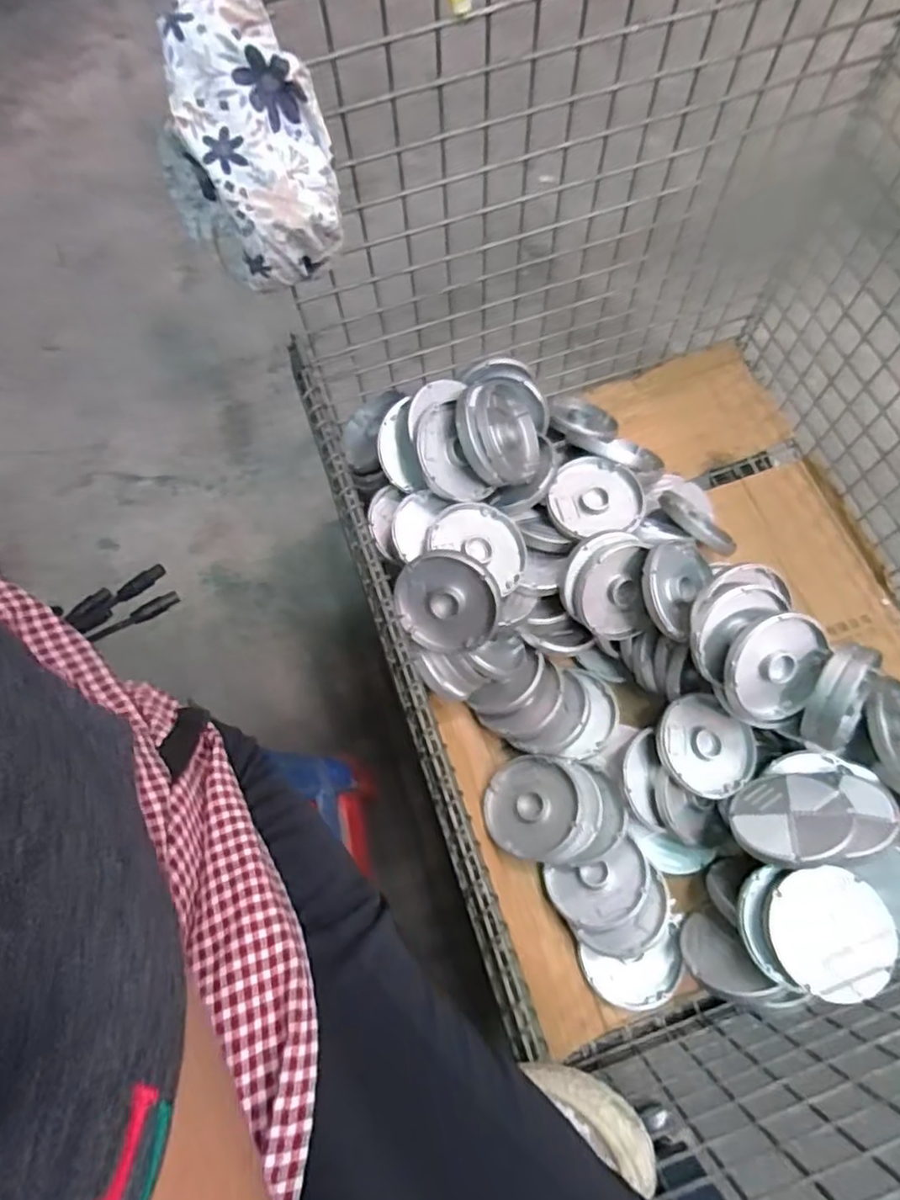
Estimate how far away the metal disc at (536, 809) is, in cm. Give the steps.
Opposite edges: (529, 757), (529, 862)
Actual size ≈ 14.7 cm
Size in the image = 862 - 757 = 105 px
Focal length ≈ 640 px
Distance = focal length · actual size / size in the image = 640 · 14.7 / 105 = 89.6 cm
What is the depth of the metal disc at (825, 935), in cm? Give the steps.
Opposite edges: (835, 866), (835, 1004)
Actual size ≈ 15.8 cm
Size in the image = 1004 - 866 = 138 px
Distance = focal length · actual size / size in the image = 640 · 15.8 / 138 = 73.3 cm
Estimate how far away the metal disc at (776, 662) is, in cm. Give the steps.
Opposite edges: (776, 614), (776, 724)
Actual size ≈ 13.9 cm
Size in the image = 724 - 614 = 110 px
Distance = focal length · actual size / size in the image = 640 · 13.9 / 110 = 80.9 cm
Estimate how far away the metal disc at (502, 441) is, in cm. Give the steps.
Opposite edges: (497, 381), (497, 489)
Actual size ≈ 15.2 cm
Size in the image = 489 - 381 = 108 px
Distance = focal length · actual size / size in the image = 640 · 15.2 / 108 = 90.1 cm
